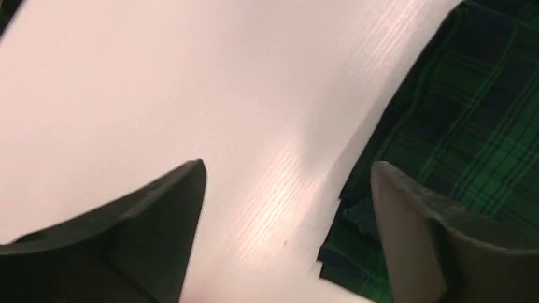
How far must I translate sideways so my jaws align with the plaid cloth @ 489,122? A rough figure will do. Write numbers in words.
one hundred sixty millimetres right
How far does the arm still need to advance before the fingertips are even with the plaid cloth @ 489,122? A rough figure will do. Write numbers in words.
one hundred thirteen millimetres
